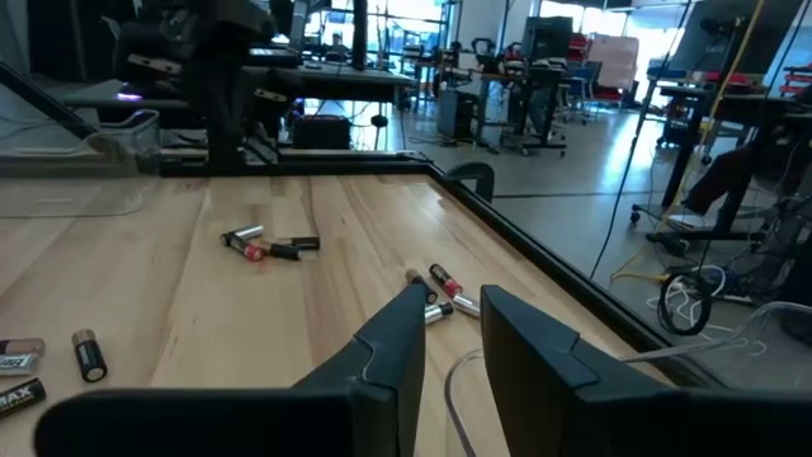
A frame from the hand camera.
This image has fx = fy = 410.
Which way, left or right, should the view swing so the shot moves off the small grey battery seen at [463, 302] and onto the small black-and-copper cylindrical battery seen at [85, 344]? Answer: left
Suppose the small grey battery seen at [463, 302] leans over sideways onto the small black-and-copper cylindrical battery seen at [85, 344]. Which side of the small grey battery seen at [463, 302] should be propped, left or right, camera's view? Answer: left
